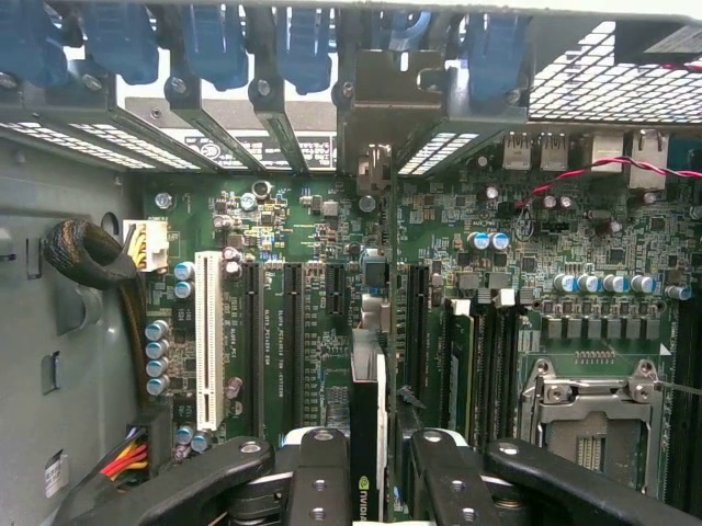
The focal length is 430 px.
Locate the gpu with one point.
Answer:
(369, 378)

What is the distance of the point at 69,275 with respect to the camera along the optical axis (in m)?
0.151

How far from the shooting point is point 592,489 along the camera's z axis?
8.4cm

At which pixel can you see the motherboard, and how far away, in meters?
(550, 251), 0.219 meters

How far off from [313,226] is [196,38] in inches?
5.14

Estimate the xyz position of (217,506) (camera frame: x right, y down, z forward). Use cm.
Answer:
(-2.7, 4.9, 8.8)

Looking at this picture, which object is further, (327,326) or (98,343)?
(327,326)

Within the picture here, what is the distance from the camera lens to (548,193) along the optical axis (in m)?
0.212

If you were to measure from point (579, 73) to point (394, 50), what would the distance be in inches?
2.57

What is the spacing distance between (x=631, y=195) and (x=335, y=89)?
186 millimetres

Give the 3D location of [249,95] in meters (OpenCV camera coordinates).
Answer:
(-0.024, -0.042, 0.104)

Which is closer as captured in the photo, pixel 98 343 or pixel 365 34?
pixel 365 34

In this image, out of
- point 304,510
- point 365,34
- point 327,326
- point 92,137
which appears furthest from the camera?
point 327,326

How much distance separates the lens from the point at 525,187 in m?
0.216

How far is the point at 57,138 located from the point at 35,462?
112 mm

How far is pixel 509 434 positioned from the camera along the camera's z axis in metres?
0.223

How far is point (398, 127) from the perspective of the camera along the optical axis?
123mm

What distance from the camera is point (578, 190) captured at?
214 mm

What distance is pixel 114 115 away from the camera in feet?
0.357
